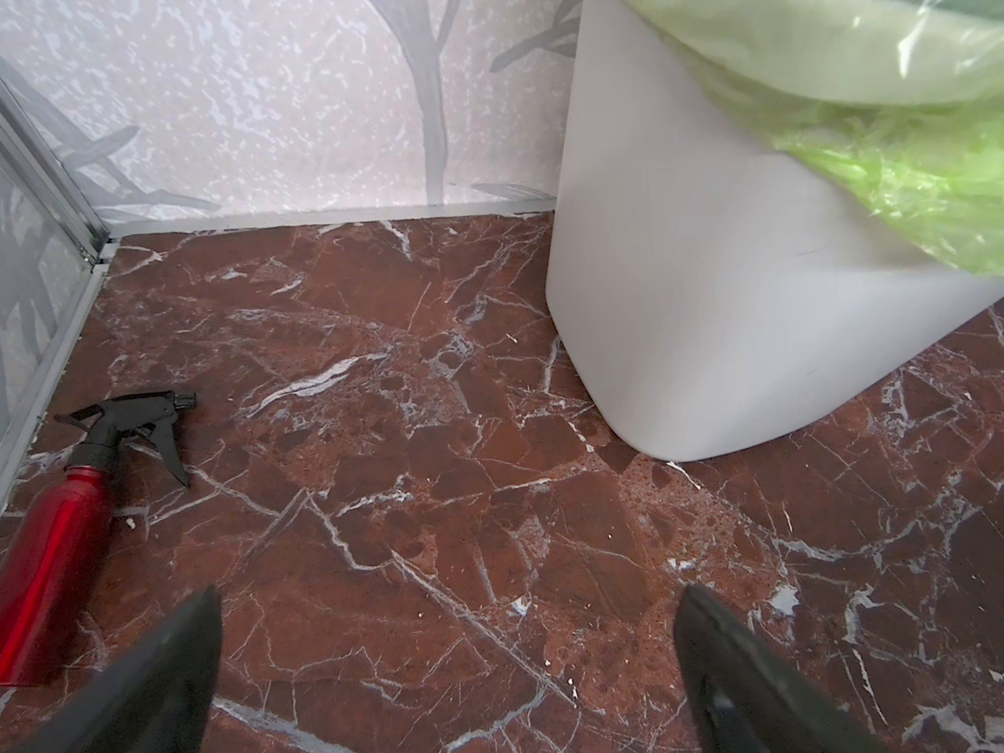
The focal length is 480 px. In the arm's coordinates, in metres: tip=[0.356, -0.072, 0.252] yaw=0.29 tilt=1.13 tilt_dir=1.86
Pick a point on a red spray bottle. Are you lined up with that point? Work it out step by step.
Red spray bottle: at (38, 585)
Spot straight below the gripper: (448, 704)
Offset right in the image ≈ -0.246 m
Offset up in the image ≈ 0.056 m
Image right, in the arm's axes = (cos(yaw), sin(yaw)) = (cos(0.29), sin(0.29)) = (0.958, 0.286)
Image up, in the arm's axes = (-sin(yaw), cos(yaw)) = (-0.286, 0.958)
Move = offset right × image right + offset up × image up = -0.246 × (0.958, 0.286) + 0.056 × (-0.286, 0.958) = (-0.252, -0.017) m
Target = tip + move = (0.356, -0.072) + (-0.252, -0.017) = (0.104, -0.089) m
Distance to move = √((-0.252)² + (-0.017)²) = 0.253 m
Lined up (within 0.02 m)? 0.253 ≥ 0.02, so no
